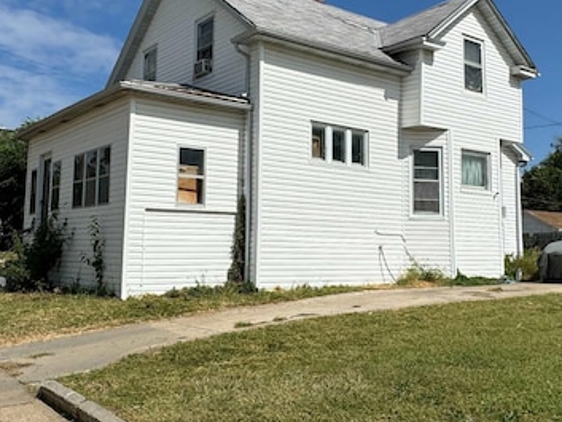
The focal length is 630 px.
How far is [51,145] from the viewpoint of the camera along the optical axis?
53.4 feet

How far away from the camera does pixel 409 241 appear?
1637 cm

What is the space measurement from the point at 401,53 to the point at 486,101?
2.95m

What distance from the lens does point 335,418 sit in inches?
198

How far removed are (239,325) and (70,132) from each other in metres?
7.80

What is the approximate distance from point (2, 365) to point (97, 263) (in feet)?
18.3

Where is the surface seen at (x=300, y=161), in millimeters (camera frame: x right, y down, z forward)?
(440, -1146, 14434)

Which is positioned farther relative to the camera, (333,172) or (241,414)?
(333,172)

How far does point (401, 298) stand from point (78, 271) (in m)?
7.11

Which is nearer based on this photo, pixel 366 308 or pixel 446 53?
pixel 366 308

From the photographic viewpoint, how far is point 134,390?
616cm

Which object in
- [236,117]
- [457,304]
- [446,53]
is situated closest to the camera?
[457,304]

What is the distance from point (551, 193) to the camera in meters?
59.5

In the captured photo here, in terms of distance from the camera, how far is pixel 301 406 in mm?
5350

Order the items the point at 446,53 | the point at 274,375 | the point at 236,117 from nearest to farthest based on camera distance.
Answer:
the point at 274,375 < the point at 236,117 < the point at 446,53

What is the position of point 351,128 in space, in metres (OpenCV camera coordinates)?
(1.72, -2.04, 15.38)

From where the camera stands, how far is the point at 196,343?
27.6ft

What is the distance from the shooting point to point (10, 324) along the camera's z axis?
1017 cm

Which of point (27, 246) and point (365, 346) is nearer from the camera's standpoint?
point (365, 346)

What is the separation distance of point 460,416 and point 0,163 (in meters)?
34.2

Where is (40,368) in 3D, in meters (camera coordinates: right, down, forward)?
(-2.84, 1.85, 7.59)

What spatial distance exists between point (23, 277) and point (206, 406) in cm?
1017

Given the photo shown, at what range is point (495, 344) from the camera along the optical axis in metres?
7.38
